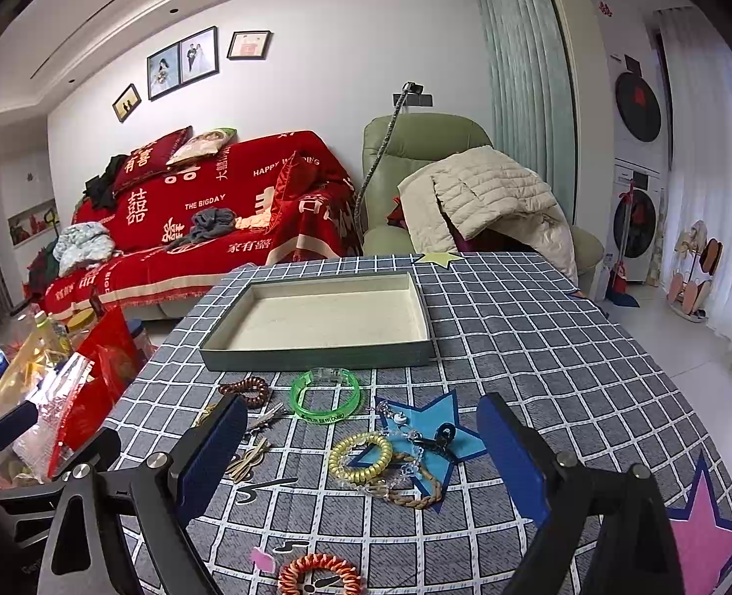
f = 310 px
the spot at 354,418 camera depth: 28.4 cm
the spot at 392,143 camera distance: 138.9 cm
the spot at 463,372 farther than the spot at 384,475 by: 10.8 cm
the spot at 443,95 observed depth: 164.3 cm
depth reading for the spot at 150,256: 133.3 cm
the spot at 248,297 distance to camera: 51.0 cm
